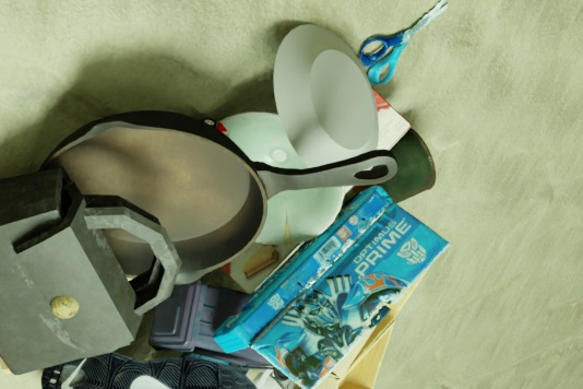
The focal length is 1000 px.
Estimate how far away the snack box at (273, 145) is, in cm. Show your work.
Endpoints: (226, 273), (406, 119)
Real span ≈ 27.5 cm
Span in the image = √((406 − 226)² + (273 − 119)²) = 237 px
Distance from the camera = focal length × real span / span in the image = 1000 × 27.5 / 237 = 116.0 cm
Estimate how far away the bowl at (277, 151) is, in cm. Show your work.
Endpoints: (253, 112), (295, 245)
Real span ≈ 15.4 cm
Span in the image = √((295 − 253)² + (245 − 112)²) = 139 px
Distance from the camera = focal length × real span / span in the image = 1000 × 15.4 / 139 = 110.8 cm
